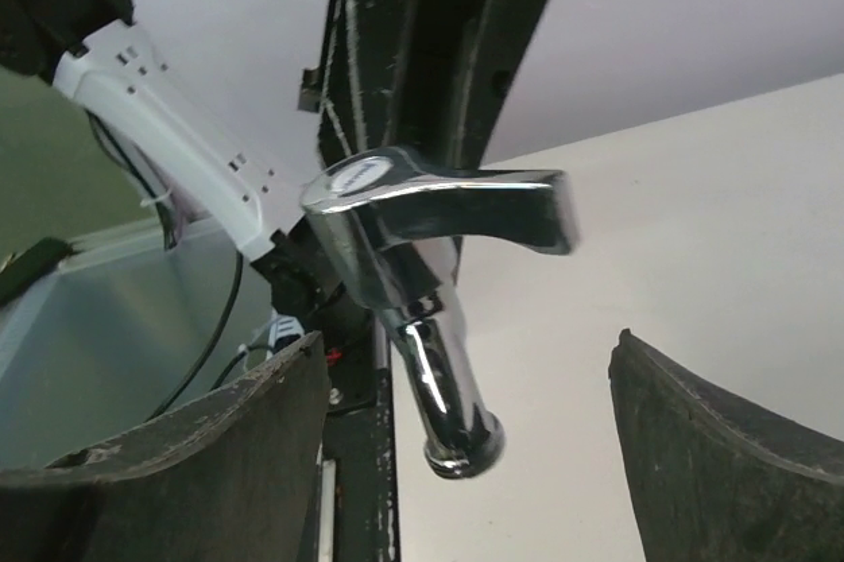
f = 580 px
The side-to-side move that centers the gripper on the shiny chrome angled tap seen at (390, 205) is 16 millimetres left.
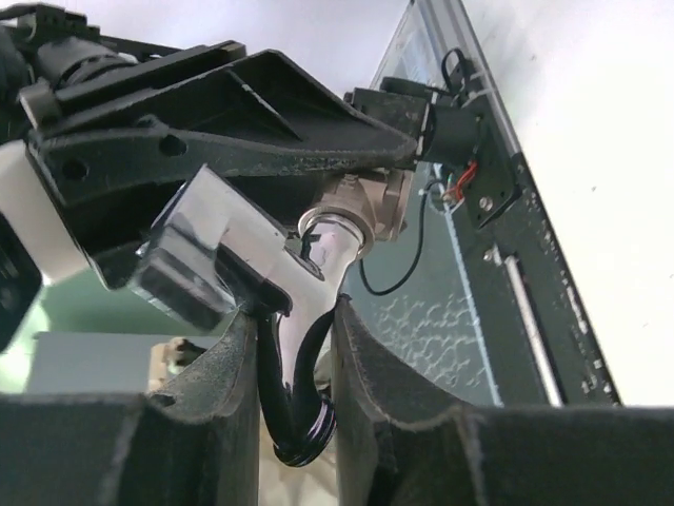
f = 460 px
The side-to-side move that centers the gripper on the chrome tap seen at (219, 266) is 21 millimetres left.
